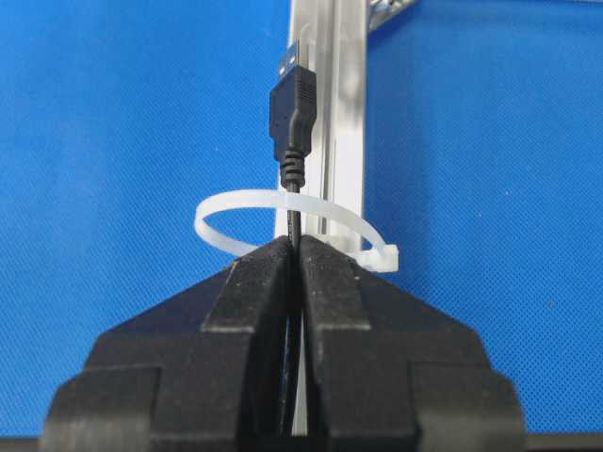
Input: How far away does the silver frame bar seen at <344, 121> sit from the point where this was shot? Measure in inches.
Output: Roughly 8.1 in from the viewpoint.
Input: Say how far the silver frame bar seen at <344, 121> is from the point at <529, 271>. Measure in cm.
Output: They're about 8.8 cm apart.
